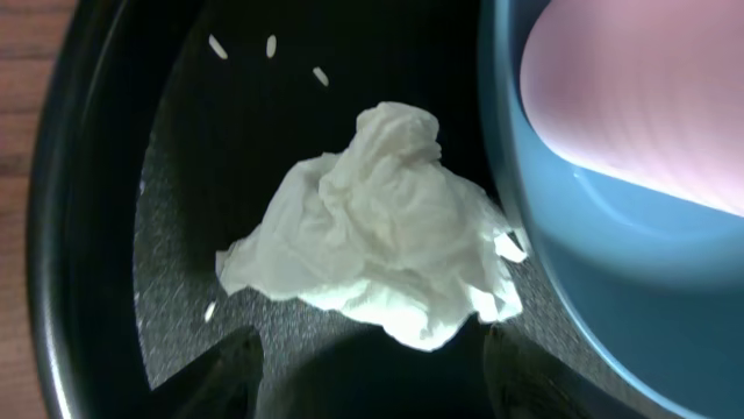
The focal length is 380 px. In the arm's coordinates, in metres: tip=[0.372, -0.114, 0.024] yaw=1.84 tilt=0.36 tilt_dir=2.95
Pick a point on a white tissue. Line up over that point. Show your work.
White tissue: at (370, 244)
Spot straight below the gripper: (364, 324)
Gap right in the image ≈ 0.001 m
Gap up in the image ≈ 0.024 m
Image right, in the arm's axes = (cos(yaw), sin(yaw)) = (cos(1.84), sin(1.84)) = (-0.266, 0.964)
Image up, in the arm's axes = (-sin(yaw), cos(yaw)) = (-0.964, -0.266)
Move = gap right × image right + gap up × image up = 0.001 × (-0.266, 0.964) + 0.024 × (-0.964, -0.266) = (-0.023, -0.005) m
Target = tip + move = (0.372, -0.114) + (-0.023, -0.005) = (0.349, -0.119) m
Length of the move = √((-0.023)² + (-0.005)²) = 0.024 m
Lined up before the move (within 0.02 m)? 0.024 ≥ 0.02, so no
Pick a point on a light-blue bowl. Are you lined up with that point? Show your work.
Light-blue bowl: at (639, 251)
Spot straight below the gripper: (364, 324)
Gap right in the image ≈ 0.102 m
Gap up in the image ≈ 0.014 m
Image right, in the arm's axes = (cos(yaw), sin(yaw)) = (cos(1.84), sin(1.84)) = (-0.266, 0.964)
Image up, in the arm's axes = (-sin(yaw), cos(yaw)) = (-0.964, -0.266)
Move = gap right × image right + gap up × image up = 0.102 × (-0.266, 0.964) + 0.014 × (-0.964, -0.266) = (-0.041, 0.095) m
Target = tip + move = (0.372, -0.114) + (-0.041, 0.095) = (0.331, -0.019) m
Length of the move = √((-0.041)² + 0.095²) = 0.103 m
Lined up (within 0.02 m)? 0.103 ≥ 0.02, so no
